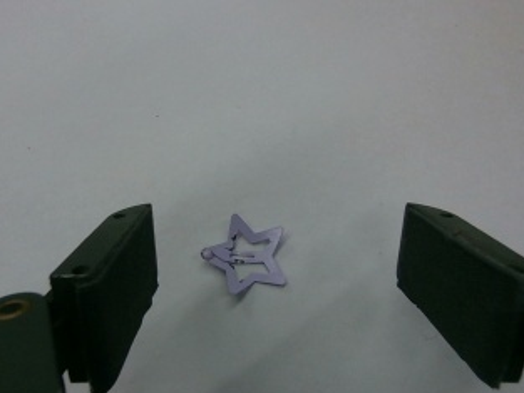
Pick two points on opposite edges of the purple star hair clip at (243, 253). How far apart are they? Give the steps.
Actual span ≈ 2.7 cm
Edges: (201, 256), (275, 251)
Apparent span = sqrt((275 - 201)^2 + (256 - 251)^2) = 74 px
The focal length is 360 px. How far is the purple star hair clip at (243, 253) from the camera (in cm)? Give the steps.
Distance from the camera = focal length * actual span / apparent span = 360 * 2.7 / 74 = 13.1 cm
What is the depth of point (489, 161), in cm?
14.5
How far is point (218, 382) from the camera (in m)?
0.12
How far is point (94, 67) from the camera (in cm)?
21.6
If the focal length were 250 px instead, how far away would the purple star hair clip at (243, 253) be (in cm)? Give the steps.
Distance from the camera = focal length * actual span / apparent span = 250 * 2.7 / 74 = 9.1 cm
